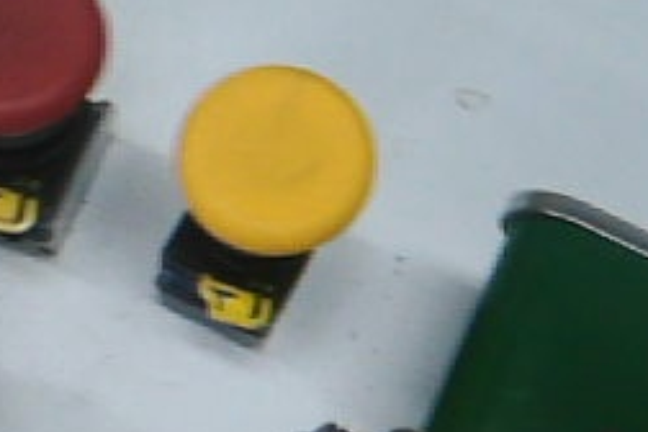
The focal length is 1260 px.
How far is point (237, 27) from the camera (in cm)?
32.6
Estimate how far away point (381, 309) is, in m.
0.311
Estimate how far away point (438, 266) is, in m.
0.317
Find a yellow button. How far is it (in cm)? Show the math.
Location: (276, 155)
Endpoints: (178, 159), (374, 159)
Apparent size = 374 - 178 = 196 px
True size ≈ 3.7 cm
Distance = focal length * true size / apparent size = 1260 * 3.7 / 196 = 23.8 cm
